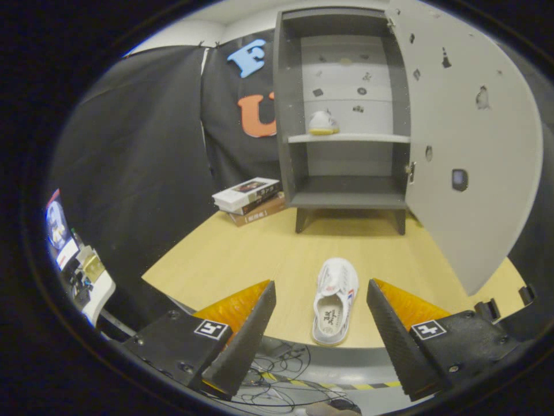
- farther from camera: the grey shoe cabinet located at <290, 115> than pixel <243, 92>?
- No.
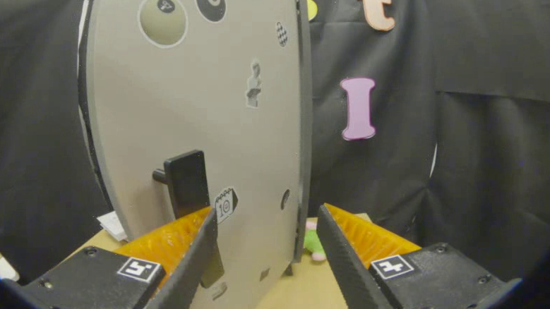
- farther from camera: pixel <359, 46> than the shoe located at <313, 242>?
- Yes.
